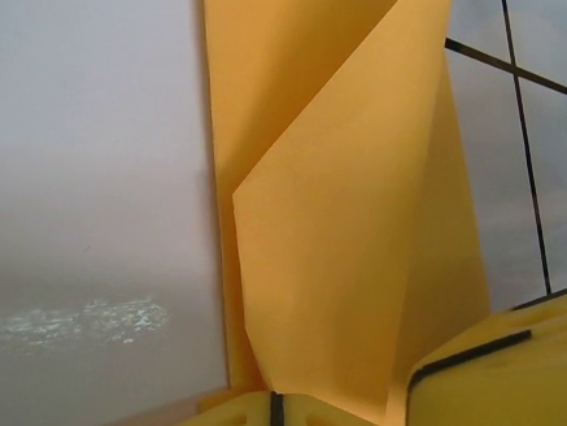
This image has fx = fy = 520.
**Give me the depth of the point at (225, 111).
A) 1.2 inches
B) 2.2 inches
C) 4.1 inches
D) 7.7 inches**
C

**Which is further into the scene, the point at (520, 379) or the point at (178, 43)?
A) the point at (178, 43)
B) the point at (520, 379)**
A

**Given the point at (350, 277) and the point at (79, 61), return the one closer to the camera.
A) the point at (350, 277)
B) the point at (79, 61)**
B

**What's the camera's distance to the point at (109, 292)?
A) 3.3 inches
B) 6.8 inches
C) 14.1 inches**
A

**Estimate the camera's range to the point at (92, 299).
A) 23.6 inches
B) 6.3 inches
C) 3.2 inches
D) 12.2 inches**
C

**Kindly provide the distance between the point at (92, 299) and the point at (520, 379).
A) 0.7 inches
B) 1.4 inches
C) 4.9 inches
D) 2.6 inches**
D

